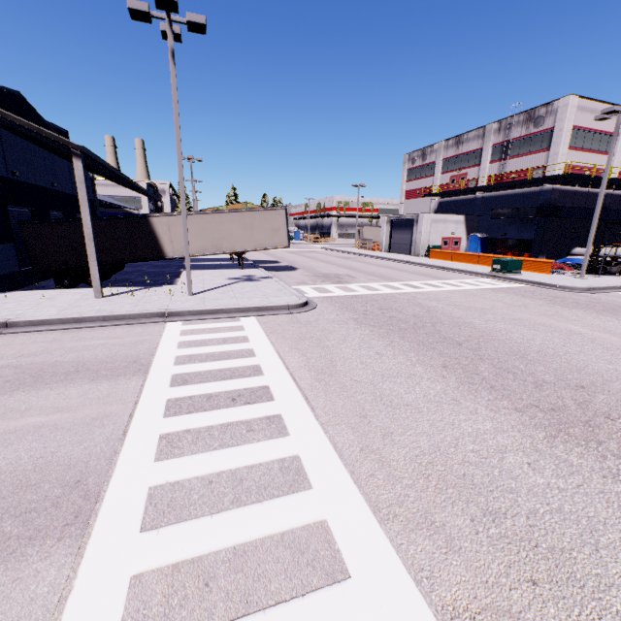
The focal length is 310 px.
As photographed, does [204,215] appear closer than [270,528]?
No

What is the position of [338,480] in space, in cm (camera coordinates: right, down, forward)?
(35, 214, 389)

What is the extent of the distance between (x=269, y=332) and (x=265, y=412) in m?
4.32

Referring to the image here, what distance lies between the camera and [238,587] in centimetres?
271

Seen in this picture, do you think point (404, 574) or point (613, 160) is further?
point (613, 160)

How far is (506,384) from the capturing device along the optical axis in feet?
21.2

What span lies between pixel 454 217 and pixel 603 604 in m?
39.1

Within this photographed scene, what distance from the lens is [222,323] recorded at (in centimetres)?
1023

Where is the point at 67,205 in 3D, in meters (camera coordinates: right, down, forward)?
(-19.11, -8.28, 24.41)

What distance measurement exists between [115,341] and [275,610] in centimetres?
790

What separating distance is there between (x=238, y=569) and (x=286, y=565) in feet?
1.46

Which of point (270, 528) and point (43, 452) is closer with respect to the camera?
point (270, 528)

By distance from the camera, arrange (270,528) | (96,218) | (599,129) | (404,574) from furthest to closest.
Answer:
(599,129), (96,218), (270,528), (404,574)

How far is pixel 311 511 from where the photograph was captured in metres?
3.46

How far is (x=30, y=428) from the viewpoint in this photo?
4754 millimetres

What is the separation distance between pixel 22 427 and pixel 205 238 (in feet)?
56.2

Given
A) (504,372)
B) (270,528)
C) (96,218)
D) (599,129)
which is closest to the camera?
(270,528)

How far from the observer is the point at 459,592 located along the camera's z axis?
107 inches

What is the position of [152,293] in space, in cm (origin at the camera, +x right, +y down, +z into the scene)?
(-676, -73, 1330)

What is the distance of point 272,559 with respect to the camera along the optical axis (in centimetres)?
295

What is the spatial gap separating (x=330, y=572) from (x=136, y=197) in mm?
61887

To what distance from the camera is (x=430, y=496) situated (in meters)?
3.69

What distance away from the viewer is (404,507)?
3529 mm
